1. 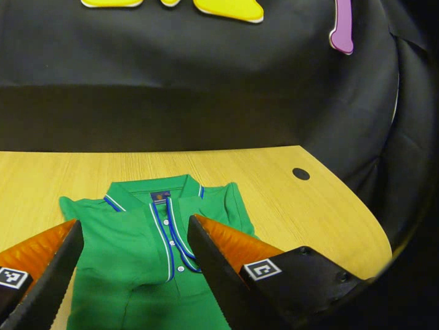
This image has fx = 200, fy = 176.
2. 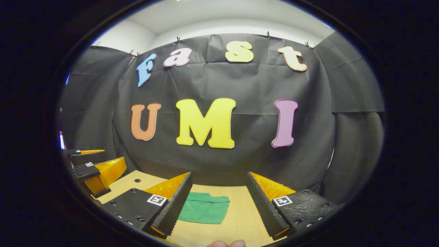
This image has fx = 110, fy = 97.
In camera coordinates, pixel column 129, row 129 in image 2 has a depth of 66.0 centimetres.
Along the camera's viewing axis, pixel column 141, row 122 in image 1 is 33.5 centimetres out.
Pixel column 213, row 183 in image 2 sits 65.6 centimetres from the camera.
